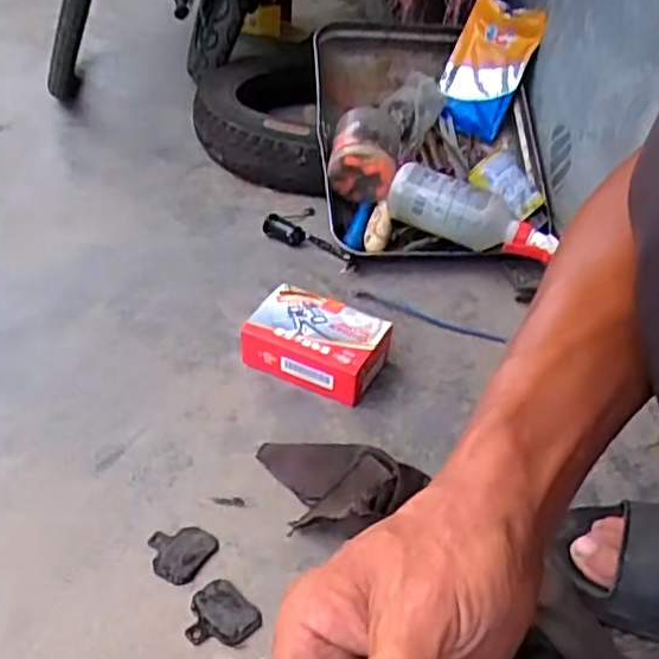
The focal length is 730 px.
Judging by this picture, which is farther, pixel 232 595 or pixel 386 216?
pixel 386 216

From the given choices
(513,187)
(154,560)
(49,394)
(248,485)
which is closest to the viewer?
(154,560)

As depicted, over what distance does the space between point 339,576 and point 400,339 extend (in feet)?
1.777

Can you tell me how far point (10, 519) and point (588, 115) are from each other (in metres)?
0.716

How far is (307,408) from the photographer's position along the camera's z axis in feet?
2.293

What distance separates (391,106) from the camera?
3.202ft

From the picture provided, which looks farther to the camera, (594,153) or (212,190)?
(212,190)

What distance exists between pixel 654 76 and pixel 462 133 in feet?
1.066

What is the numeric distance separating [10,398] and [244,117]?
1.736 ft

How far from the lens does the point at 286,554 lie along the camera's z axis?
55.7 centimetres

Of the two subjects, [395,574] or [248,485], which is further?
[248,485]

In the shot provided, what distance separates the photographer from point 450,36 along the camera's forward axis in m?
1.008

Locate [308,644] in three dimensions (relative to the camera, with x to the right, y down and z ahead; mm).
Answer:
(-7, 109, 246)

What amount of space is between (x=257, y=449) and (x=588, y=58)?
0.592 meters

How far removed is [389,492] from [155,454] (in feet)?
0.680

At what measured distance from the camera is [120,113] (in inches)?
47.52

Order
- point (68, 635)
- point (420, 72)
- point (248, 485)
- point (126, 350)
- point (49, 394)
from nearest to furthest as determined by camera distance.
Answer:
point (68, 635)
point (248, 485)
point (49, 394)
point (126, 350)
point (420, 72)

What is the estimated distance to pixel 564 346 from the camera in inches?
12.85

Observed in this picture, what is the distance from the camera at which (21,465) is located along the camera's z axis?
0.614 m

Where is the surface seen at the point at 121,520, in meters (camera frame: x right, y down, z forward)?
(-0.165, 0.152, 0.572)

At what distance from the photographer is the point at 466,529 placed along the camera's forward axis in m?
0.256

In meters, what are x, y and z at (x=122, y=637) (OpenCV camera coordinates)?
(-0.143, 0.212, 0.494)

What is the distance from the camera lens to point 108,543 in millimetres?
554
